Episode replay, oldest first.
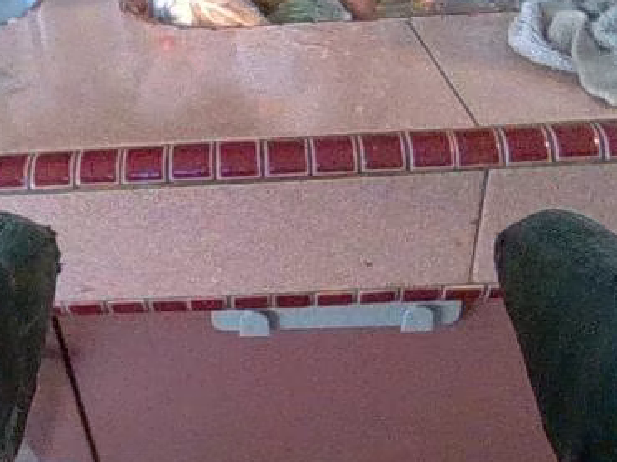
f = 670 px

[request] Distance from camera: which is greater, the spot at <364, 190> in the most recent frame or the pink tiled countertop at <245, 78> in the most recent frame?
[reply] The pink tiled countertop at <245, 78> in the most recent frame
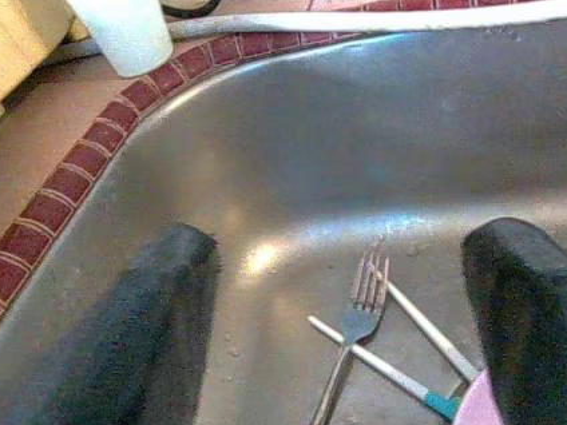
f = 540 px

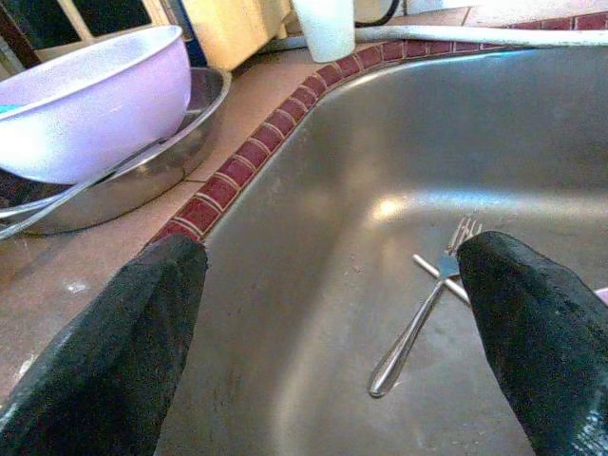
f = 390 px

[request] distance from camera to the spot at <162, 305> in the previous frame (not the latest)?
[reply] 7.2 centimeters
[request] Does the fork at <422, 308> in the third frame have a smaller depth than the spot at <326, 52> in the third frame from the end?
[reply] Yes
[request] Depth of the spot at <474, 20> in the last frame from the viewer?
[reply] 30.6 centimeters
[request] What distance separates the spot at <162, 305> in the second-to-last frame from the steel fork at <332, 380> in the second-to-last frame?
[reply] 25.1 centimeters
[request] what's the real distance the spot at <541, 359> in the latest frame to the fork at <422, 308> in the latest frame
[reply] 24.0 centimeters
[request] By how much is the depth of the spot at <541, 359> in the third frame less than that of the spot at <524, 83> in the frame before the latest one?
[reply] 20.5 centimeters
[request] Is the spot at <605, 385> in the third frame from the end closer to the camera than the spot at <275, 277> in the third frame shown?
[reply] Yes
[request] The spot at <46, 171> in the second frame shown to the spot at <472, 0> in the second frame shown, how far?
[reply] 23.2 centimeters
